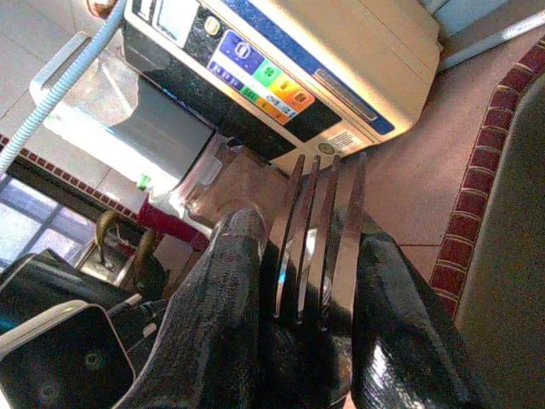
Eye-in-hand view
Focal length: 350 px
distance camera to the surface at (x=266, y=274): 7.0 cm
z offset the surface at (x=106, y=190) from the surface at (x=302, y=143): 44.4 cm
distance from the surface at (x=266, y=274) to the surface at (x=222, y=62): 30.6 cm
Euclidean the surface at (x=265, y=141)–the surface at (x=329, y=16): 18.3 cm
